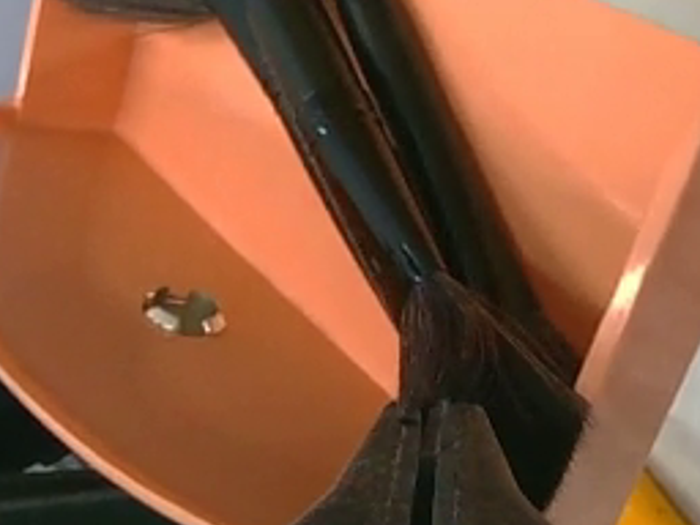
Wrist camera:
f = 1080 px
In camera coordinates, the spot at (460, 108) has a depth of 7.8 inches.
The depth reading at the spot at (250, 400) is 8.1 inches.
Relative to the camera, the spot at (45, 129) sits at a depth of 11.3 inches.
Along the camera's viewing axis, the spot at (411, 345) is 6.7 inches out.
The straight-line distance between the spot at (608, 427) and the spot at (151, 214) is 5.5 inches.
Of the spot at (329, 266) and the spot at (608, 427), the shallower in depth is the spot at (608, 427).
